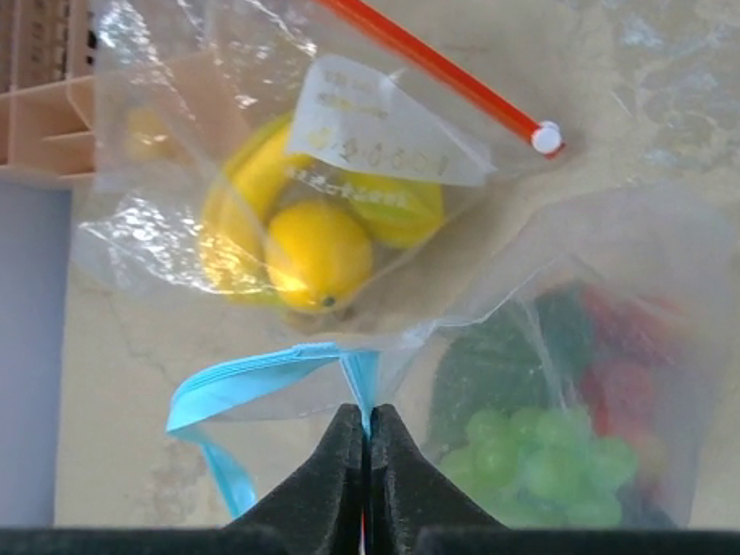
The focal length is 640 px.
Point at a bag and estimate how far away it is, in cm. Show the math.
Location: (291, 143)
Edges: (98, 133), (555, 154)
Size in the image = sqrt((555 - 98)^2 + (154 - 133)^2) = 457 px
Actual size: about 25.4 cm
Depth = focal length * actual size / size in the image = 640 * 25.4 / 457 = 35.6 cm
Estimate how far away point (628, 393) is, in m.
0.33
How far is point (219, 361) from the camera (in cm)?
53.6
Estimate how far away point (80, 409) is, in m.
0.64
